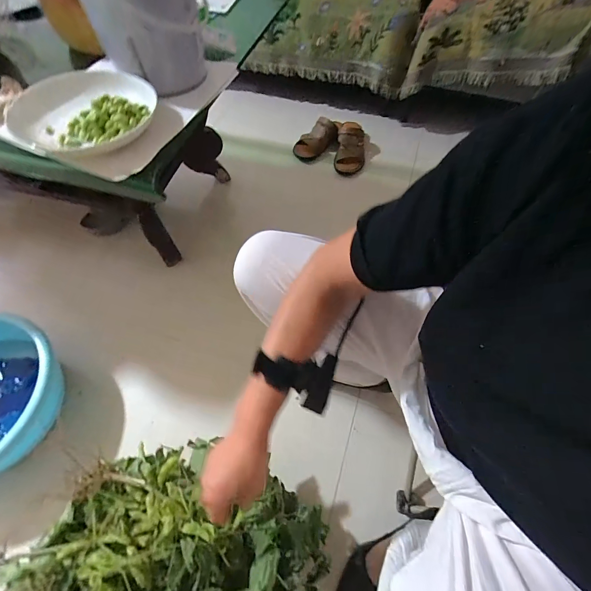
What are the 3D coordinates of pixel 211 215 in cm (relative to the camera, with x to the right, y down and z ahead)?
(-31.8, -30.5, 121.4)

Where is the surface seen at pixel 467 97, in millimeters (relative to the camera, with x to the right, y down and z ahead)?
(647, -742, 1199)

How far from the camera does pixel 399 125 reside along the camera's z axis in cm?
135.6

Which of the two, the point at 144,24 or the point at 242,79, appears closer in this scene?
the point at 144,24

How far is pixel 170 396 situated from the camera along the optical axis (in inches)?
29.39

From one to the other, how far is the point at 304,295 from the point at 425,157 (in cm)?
115.9

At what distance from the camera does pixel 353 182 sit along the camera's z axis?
1239 millimetres

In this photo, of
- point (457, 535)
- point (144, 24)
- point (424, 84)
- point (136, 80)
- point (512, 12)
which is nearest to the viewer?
point (457, 535)

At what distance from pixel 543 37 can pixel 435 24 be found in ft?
1.098

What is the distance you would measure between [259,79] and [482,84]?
895 millimetres

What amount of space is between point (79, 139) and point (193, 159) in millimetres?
667

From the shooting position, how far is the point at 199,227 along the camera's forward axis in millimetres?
1226

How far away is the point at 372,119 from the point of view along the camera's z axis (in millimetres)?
1364

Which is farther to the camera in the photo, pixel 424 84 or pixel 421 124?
pixel 421 124

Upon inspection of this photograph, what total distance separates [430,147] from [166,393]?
4.314 ft

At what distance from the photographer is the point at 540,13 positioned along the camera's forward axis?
3.263 ft

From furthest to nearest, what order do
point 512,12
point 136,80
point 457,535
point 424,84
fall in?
point 424,84 → point 512,12 → point 136,80 → point 457,535

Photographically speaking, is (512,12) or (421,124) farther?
(421,124)

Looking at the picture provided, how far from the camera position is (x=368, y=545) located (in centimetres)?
58.2

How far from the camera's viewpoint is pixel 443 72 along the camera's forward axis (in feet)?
3.741

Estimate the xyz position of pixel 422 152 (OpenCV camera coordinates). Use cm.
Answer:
(49.5, -56.0, 124.8)

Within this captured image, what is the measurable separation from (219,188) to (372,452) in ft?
3.168

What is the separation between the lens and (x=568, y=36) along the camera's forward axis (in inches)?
38.49
